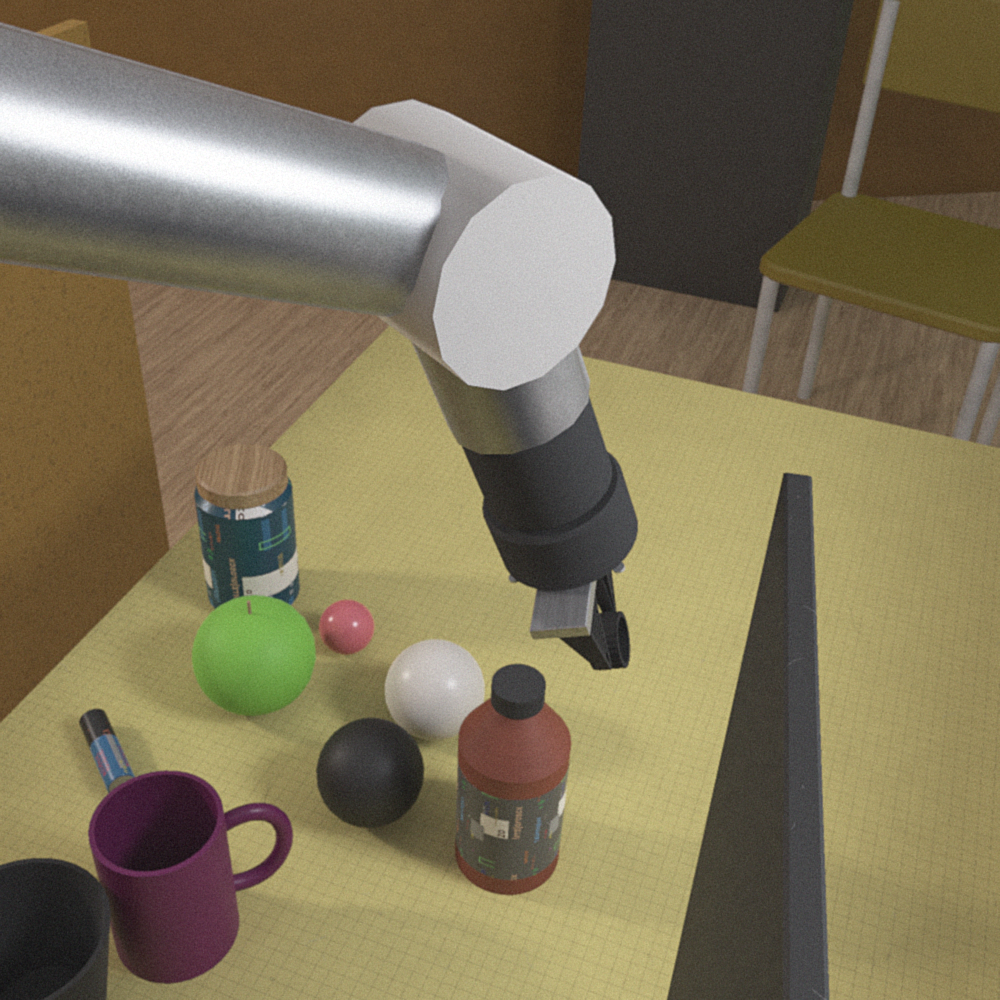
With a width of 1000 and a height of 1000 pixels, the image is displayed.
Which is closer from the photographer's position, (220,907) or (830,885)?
(220,907)

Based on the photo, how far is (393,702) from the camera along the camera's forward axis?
0.783 metres

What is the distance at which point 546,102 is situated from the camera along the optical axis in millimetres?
3161

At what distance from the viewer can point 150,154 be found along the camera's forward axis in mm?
281

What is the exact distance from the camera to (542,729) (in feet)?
2.165

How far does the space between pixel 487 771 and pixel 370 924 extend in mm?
124

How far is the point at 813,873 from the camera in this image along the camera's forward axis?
0.751 ft

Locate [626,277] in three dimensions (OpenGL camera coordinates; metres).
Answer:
(0.318, 0.559, -3.014)

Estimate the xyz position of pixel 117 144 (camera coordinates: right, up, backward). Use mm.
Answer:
(-88, 82, -275)

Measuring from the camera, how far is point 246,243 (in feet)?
1.014

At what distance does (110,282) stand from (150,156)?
118.4 centimetres

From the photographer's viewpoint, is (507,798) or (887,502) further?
(887,502)

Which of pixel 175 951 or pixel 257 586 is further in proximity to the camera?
pixel 257 586

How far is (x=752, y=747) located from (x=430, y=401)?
0.869m

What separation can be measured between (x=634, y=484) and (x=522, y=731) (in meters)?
0.443

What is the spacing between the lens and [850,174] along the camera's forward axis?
230.7 cm

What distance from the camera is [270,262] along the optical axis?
1.042 ft
